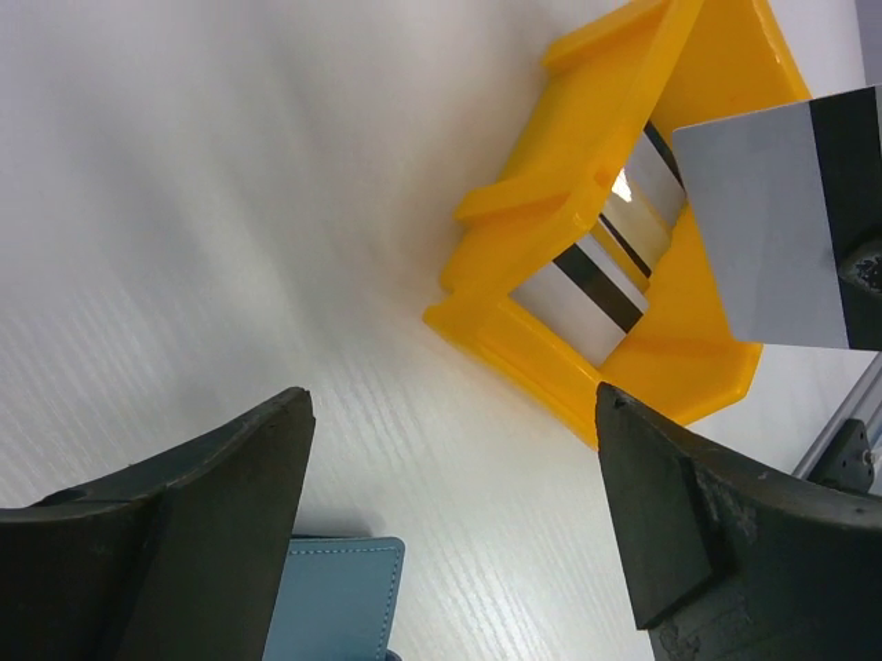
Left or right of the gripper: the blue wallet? The blue wallet is positioned to the gripper's left.
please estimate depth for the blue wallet Seen from the camera, the blue wallet lies at a depth of 0.186 m.
